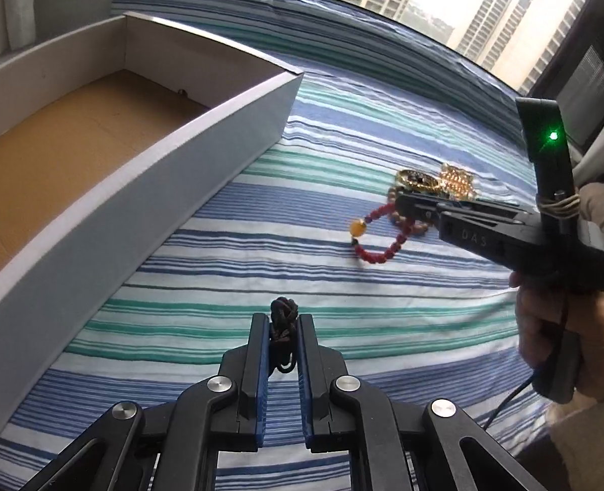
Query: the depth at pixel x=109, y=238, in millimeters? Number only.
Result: 173
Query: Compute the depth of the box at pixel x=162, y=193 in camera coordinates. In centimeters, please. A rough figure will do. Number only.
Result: 20
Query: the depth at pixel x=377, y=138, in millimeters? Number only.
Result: 472
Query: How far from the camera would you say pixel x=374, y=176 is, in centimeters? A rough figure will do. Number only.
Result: 41
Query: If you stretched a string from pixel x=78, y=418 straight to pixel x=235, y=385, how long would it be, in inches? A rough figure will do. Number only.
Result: 7
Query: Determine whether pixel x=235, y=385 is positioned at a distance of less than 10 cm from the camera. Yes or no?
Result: yes
